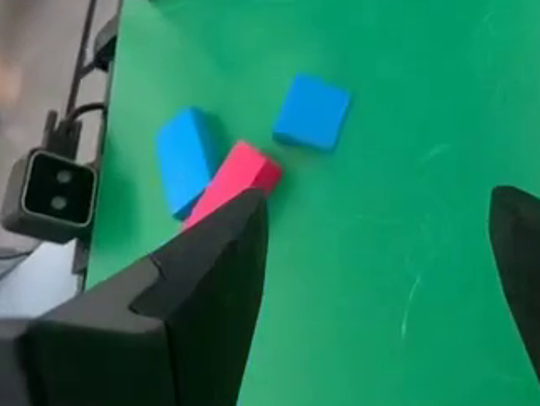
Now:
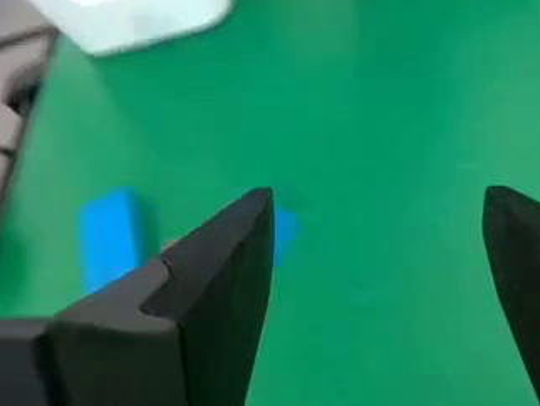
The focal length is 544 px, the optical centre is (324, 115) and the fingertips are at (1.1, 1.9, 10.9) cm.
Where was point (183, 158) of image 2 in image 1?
[242, 67]
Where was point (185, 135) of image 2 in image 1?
[240, 44]
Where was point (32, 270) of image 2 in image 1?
[136, 202]
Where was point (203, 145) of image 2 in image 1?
[258, 48]
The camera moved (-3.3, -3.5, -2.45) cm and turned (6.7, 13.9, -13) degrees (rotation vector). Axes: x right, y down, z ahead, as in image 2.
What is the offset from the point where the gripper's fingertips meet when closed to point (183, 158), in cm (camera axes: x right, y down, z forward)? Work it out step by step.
In image 1: (242, 67)
Lens distortion: small
Without the rotation = (242, 67) rotated by (-6.7, -13.9, 13) degrees = (108, 96)
Disparity in x = 108 - 183 = -75 px
Pixels from centre = 108 - 324 = -216 px
Depth = (focal length * move right - pixels from centre * move ahead) / disparity = (544 * (-3.3) - (-216) * (-2.45)) / (-75) = (-1795.2 - 529.2) / (-75) = -2324.4 / (-75) = 31.0 cm
Right of the camera = (x - centre x) * depth / focal length = (183 - 324) * 31.0 / 544 = -8.0 cm
Down from the camera = (y - centre y) * depth / focal length = (158 - 115) * 31.0 / 544 = 2.5 cm
Offset = (right, down, depth) - fingertips = (-8.0, 2.5, 31.0) - (1.1, 1.9, 10.9) = (-9.1, 0.6, 20.1) cm
Between the fingers? no
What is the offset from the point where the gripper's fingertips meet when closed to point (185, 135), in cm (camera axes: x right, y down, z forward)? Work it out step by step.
In image 1: (240, 44)
Lens distortion: small
Without the rotation = (240, 44) rotated by (-6.7, -13.9, 13) degrees = (112, 72)
Disparity in x = 112 - 185 = -73 px
Pixels from centre = 112 - 324 = -212 px
Depth = (focal length * move right - pixels from centre * move ahead) / disparity = (544 * (-3.3) - (-212) * (-2.45)) / (-73) = (-1795.2 - 519.4) / (-73) = -2314.6 / (-73) = 31.7 cm
Right of the camera = (x - centre x) * depth / focal length = (185 - 324) * 31.7 / 544 = -8.1 cm
Down from the camera = (y - centre y) * depth / focal length = (135 - 115) * 31.7 / 544 = 1.2 cm
Offset = (right, down, depth) - fingertips = (-8.1, 1.2, 31.7) - (1.1, 1.9, 10.9) = (-9.2, -0.7, 20.8) cm
Between the fingers? no
